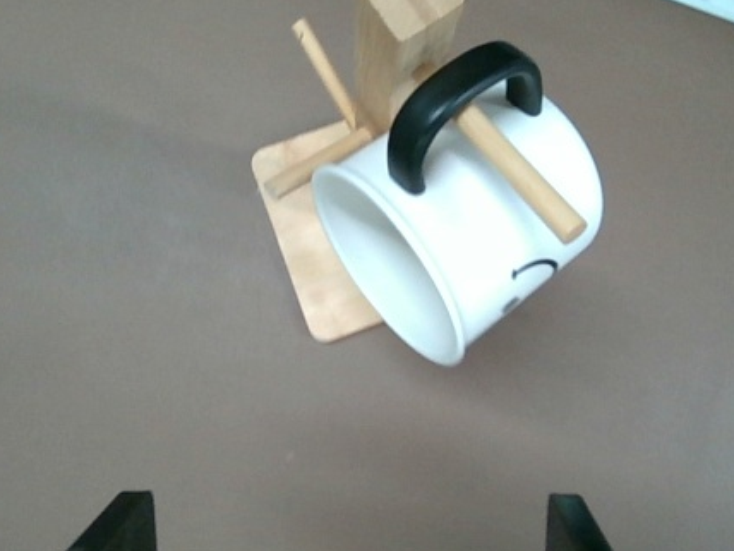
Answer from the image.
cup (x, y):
[482, 246]
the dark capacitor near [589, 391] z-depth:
not in frame
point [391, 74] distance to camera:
22.4 cm
